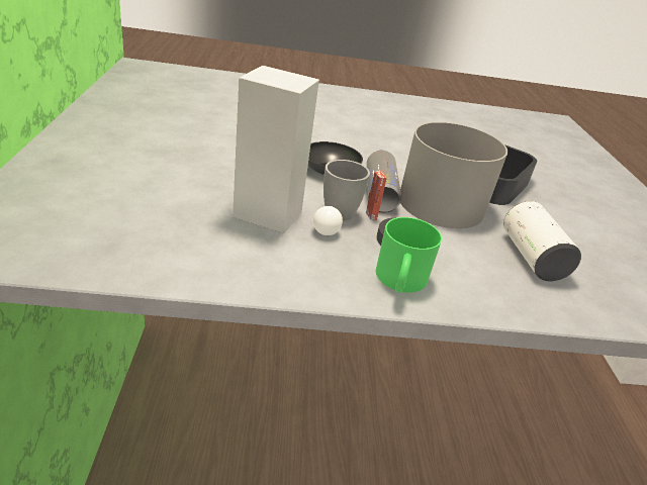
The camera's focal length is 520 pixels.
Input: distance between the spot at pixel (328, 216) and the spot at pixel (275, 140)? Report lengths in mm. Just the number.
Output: 131
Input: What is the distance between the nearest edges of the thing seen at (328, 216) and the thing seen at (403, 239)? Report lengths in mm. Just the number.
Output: 75
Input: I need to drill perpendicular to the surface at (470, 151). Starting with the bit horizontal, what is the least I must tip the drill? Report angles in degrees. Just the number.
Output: 0
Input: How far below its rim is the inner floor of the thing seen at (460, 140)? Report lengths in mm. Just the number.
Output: 116
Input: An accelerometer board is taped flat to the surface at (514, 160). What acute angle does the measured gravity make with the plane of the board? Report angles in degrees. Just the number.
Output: 0
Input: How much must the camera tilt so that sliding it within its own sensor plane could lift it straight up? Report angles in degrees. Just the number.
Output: 34
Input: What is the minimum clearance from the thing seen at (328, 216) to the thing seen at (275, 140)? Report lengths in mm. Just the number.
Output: 31
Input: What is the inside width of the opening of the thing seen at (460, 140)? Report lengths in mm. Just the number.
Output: 143
